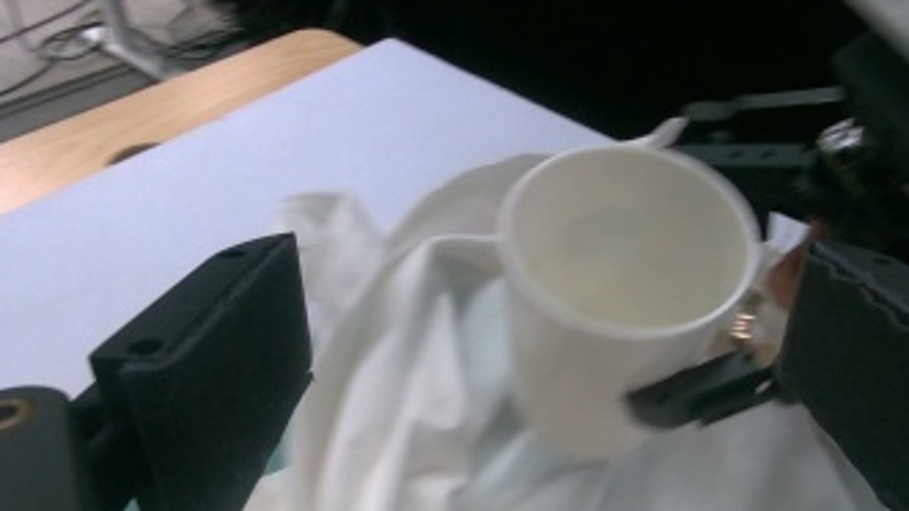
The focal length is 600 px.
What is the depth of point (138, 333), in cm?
7.0
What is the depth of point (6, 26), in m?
1.657
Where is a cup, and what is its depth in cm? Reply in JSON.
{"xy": [627, 226], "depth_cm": 20.5}
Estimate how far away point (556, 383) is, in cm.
20.0
